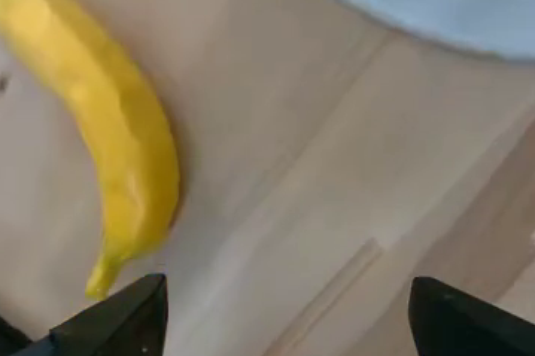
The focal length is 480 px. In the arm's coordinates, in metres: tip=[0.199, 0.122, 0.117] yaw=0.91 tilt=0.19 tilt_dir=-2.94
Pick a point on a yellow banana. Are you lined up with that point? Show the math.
Yellow banana: pixel (73, 78)
Going straight down, the gripper lands at: (316, 194)
Gap right in the picture ≈ -0.103 m
Gap up in the picture ≈ 0.056 m
Picture right, in the arm's axes = (cos(yaw), sin(yaw)) = (cos(0.91), sin(0.91)) = (0.614, 0.790)
Picture up, in the arm's axes = (-sin(yaw), cos(yaw)) = (-0.790, 0.614)
Move = gap right × picture right + gap up × picture up = -0.103 × (0.614, 0.790) + 0.056 × (-0.790, 0.614) = (-0.107, -0.047) m
New position = tip + move = (0.199, 0.122) + (-0.107, -0.047) = (0.092, 0.075) m
Length of the move = √((-0.107)² + (-0.047)²) = 0.117 m
Lined up (within 0.02 m)? 0.117 ≥ 0.02, so no
